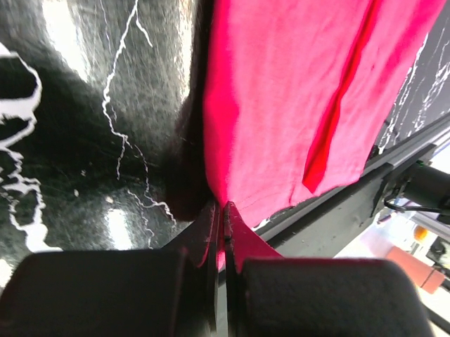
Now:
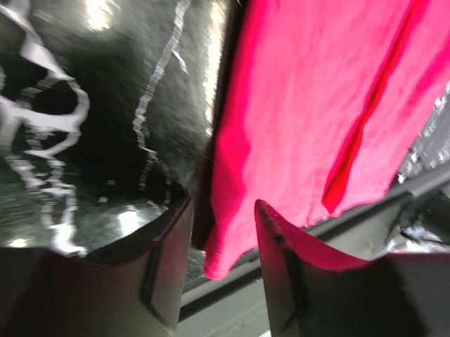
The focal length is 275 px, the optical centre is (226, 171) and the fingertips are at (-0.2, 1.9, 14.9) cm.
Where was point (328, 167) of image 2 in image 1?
[308, 143]
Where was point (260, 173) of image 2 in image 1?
[243, 145]
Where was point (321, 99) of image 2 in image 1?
[301, 65]
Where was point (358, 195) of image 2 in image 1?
[336, 176]
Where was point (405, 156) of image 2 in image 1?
[382, 129]
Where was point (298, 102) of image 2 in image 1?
[278, 67]
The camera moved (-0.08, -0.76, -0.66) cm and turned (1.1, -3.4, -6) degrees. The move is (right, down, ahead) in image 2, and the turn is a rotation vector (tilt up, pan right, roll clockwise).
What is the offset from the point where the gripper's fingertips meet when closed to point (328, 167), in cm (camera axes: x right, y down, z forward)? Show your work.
Same point in image 1: (308, 143)
Lens distortion: small
Corrected for the turn = (308, 143) rotated by (-1.1, 3.4, 6) degrees = (328, 158)
Parallax in y = 158 − 167 = -9 px, too small to triangulate
Estimated depth ≈ 20.6 cm
Right of the camera = (x − centre x) × depth / focal length = (328 − 226) × 20.6 / 275 = 7.6 cm
Down from the camera = (y − centre y) × depth / focal length = (167 − 171) × 20.6 / 275 = -0.3 cm
From the fingertips = (right, down, depth) − fingertips = (7.6, -0.3, 20.6) − (-0.2, 1.9, 14.9) = (7.8, -2.2, 5.7) cm
Would the fingertips close on that exact spot? no
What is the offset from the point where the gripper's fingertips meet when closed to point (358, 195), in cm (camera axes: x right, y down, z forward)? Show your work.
Same point in image 1: (336, 176)
Lens distortion: small
Corrected for the turn = (336, 176) rotated by (-1.1, 3.4, 6) degrees = (354, 194)
Parallax in x = 354 − 358 = -4 px, too small to triangulate
Estimated depth ≈ 25.0 cm
Right of the camera = (x − centre x) × depth / focal length = (358 − 226) × 25.0 / 275 = 12.0 cm
Down from the camera = (y − centre y) × depth / focal length = (195 − 171) × 25.0 / 275 = 2.2 cm
From the fingertips = (right, down, depth) − fingertips = (12.0, 2.2, 25.0) − (-0.2, 1.9, 14.9) = (12.2, 0.3, 10.1) cm
Would the fingertips close on that exact spot? no
